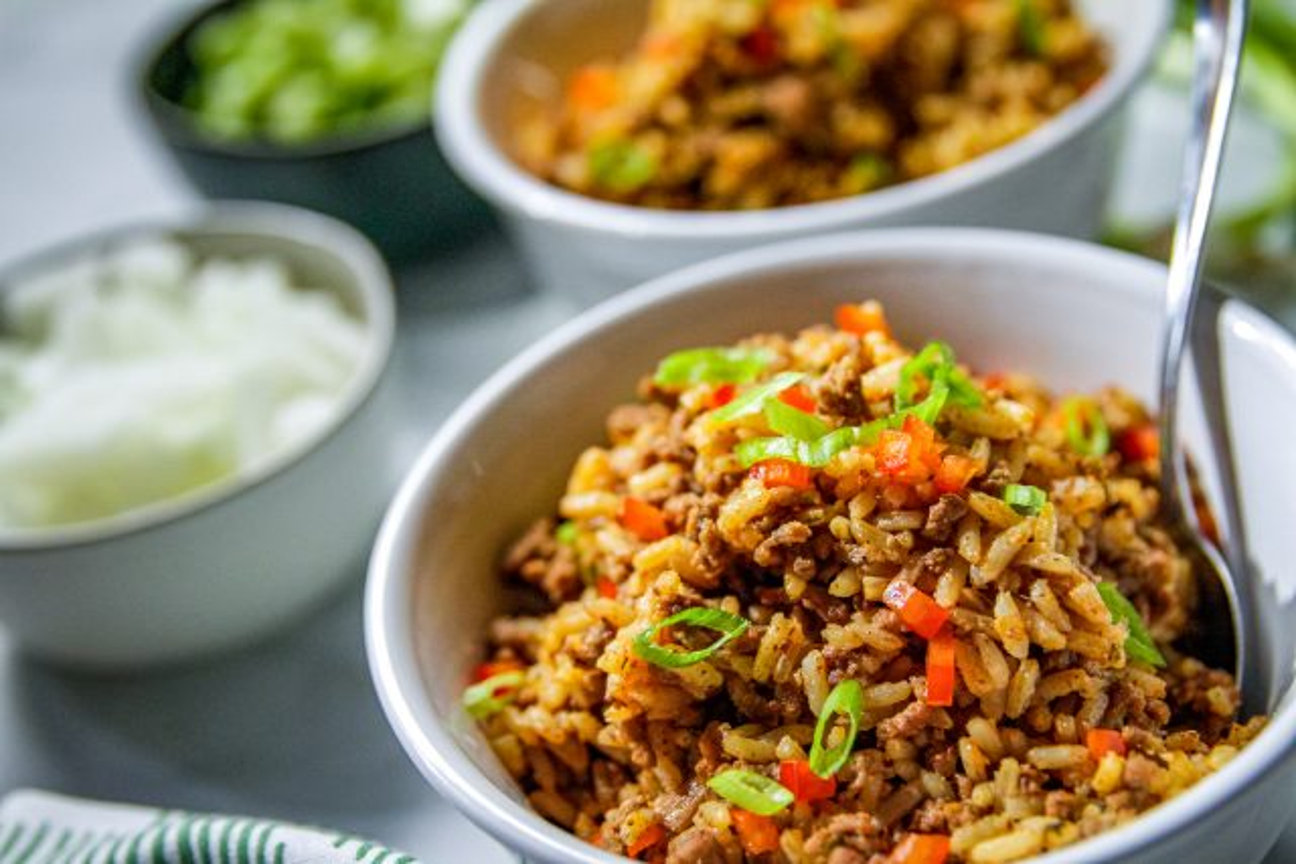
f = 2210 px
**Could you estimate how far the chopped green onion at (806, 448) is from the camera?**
Around 32.1 cm

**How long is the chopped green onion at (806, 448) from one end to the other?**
Around 2.3 cm

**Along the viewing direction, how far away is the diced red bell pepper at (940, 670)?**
Around 30.4 cm

